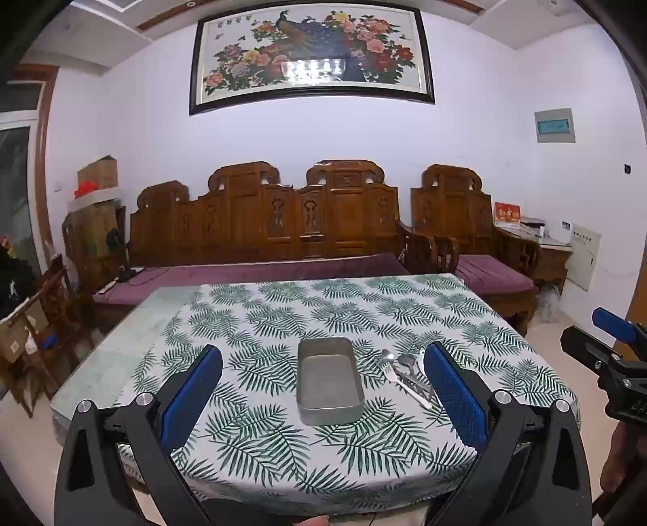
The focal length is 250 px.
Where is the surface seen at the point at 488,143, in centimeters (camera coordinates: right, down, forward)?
(131.9, -104.7, 145.2)

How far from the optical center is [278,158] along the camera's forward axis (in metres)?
1.55

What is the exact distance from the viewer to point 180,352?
587mm

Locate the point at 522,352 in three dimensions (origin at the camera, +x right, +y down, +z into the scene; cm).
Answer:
(55.1, 21.3, 49.8)

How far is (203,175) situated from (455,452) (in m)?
1.97

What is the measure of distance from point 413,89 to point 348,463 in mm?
2037

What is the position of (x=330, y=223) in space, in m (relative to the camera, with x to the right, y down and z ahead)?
(0.046, -0.343, 1.615)

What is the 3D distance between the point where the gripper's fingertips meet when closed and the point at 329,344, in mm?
462

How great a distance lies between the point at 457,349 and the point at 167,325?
34.84 inches

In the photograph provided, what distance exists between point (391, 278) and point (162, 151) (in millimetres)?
1889

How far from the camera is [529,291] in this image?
3.613 ft

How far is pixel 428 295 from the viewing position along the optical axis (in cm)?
85.2

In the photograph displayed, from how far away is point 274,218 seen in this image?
1609 mm

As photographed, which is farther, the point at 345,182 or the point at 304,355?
the point at 345,182

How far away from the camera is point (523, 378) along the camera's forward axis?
1.363 feet

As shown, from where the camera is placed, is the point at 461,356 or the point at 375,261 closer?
the point at 461,356

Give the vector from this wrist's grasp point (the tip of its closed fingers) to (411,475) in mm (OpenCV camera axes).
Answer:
(142, 285, 152)

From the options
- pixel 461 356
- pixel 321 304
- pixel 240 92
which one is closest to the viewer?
pixel 461 356

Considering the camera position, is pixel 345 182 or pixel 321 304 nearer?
pixel 321 304

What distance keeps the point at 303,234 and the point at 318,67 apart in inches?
48.75

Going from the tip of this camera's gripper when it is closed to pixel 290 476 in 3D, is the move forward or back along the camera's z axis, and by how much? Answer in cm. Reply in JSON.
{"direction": "forward", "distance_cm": 16.7}

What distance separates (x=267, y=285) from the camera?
3.218 feet

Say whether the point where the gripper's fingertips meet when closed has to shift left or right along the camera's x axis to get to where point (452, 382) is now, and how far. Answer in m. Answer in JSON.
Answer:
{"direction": "right", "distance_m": 0.055}

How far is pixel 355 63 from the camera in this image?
1.28 metres

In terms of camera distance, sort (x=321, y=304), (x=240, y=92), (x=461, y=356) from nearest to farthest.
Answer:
(x=461, y=356) → (x=321, y=304) → (x=240, y=92)

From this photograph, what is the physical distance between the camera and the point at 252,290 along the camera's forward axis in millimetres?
950

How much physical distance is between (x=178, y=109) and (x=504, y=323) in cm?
233.8
